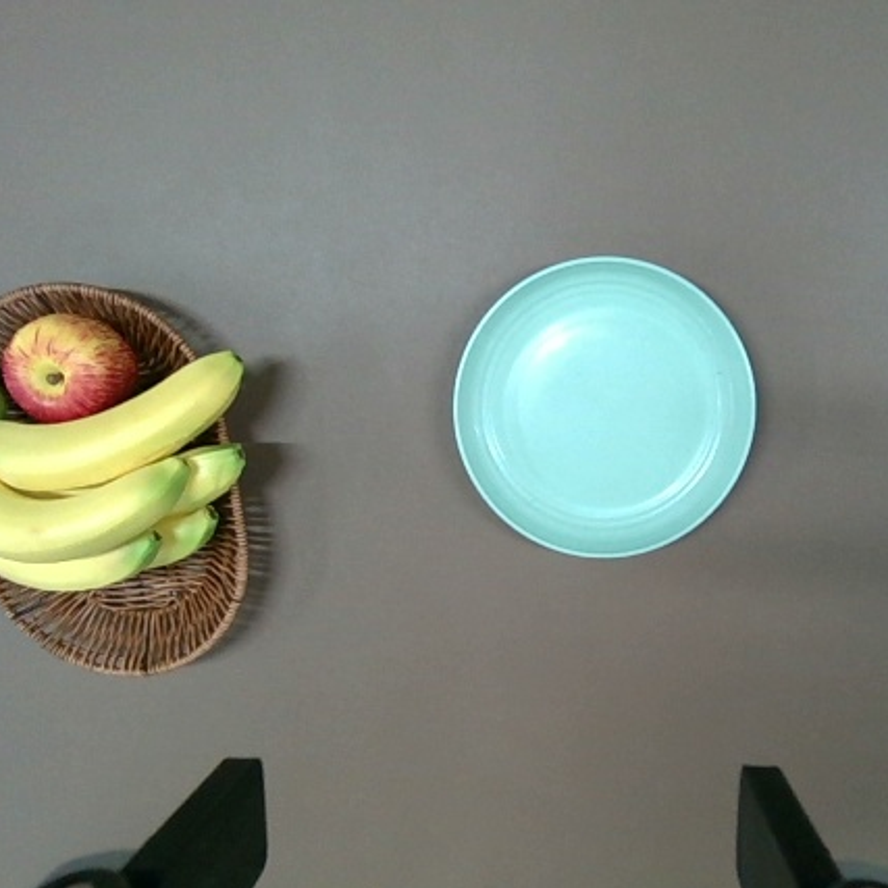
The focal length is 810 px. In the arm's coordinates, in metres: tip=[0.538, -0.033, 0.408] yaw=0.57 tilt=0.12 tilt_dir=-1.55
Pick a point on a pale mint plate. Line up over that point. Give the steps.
Pale mint plate: pixel (604, 385)
Where the gripper would land: (575, 486)
Offset right in the picture ≈ 0.021 m
Offset up in the picture ≈ 0.070 m
Picture right, in the arm's axes = (cos(yaw), sin(yaw)) = (cos(0.57), sin(0.57)) = (0.842, 0.540)
Picture up, in the arm's axes = (-sin(yaw), cos(yaw)) = (-0.540, 0.842)
Move = offset right · picture right + offset up · picture up = 0.021 · (0.842, 0.540) + 0.070 · (-0.540, 0.842) = (-0.020, 0.070) m
New position = tip + move = (0.538, -0.033) + (-0.020, 0.070) = (0.518, 0.037) m
Distance to move = √((-0.020)² + 0.070²) = 0.073 m
Lined up to begin with (within 0.02 m)? 0.073 ≥ 0.02, so no
